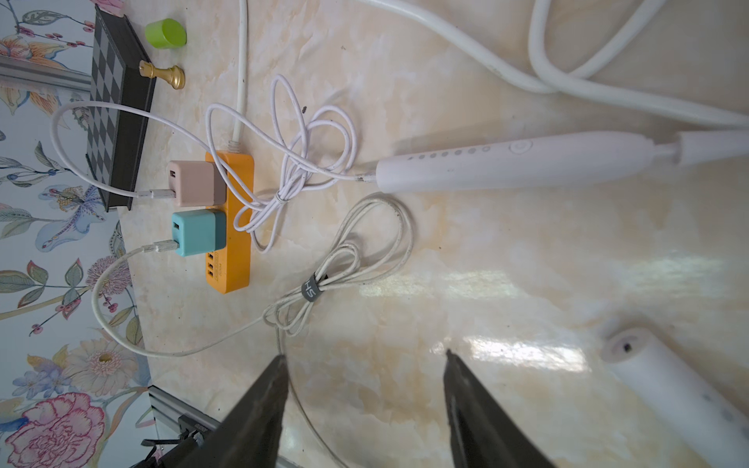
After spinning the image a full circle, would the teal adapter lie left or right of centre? Left.
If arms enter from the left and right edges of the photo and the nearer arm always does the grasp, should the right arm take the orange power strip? No.
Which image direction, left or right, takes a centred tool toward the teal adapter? Left.
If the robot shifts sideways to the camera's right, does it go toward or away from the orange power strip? Away from.
